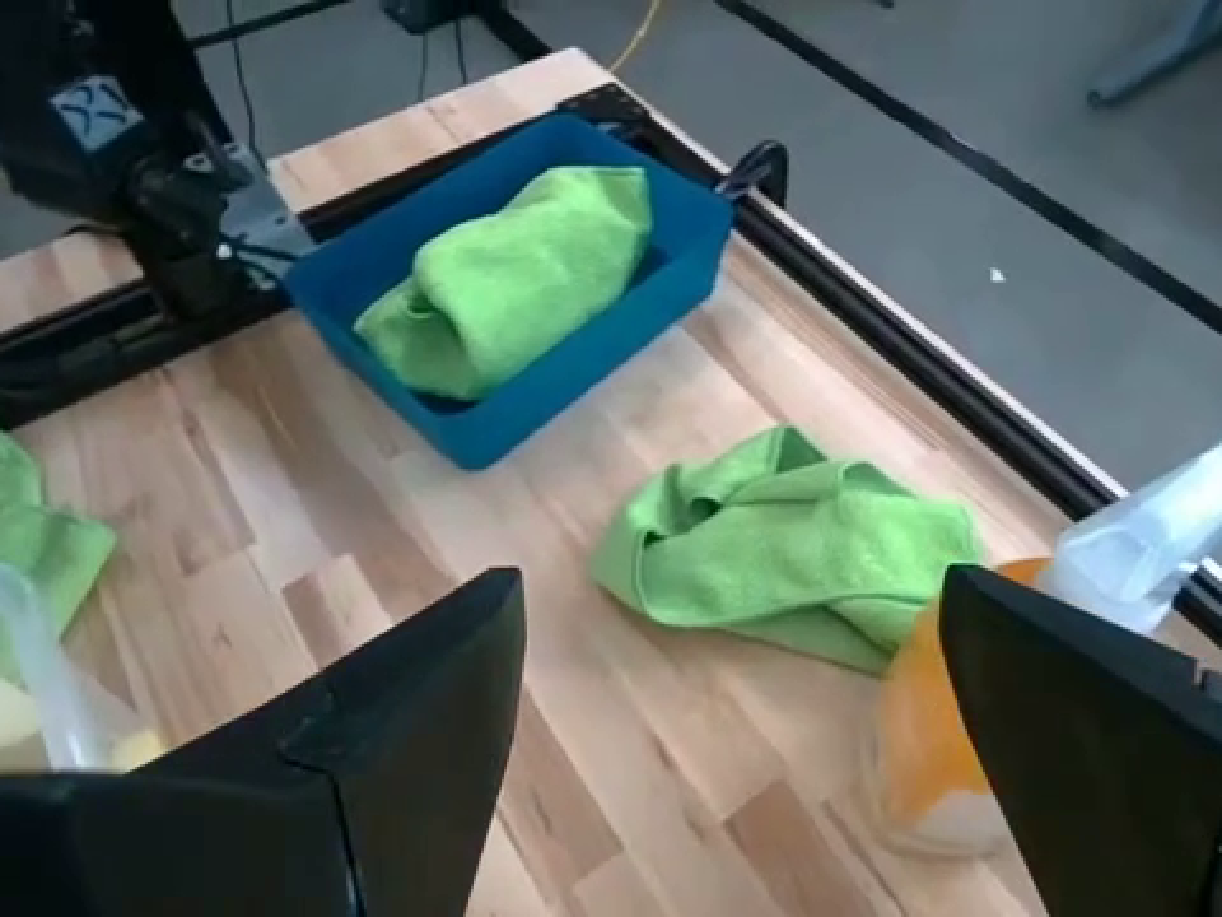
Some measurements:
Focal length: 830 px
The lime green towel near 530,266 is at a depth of 51.3 cm.
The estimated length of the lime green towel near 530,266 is 22.5 cm.
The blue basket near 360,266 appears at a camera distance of 58.2 cm.
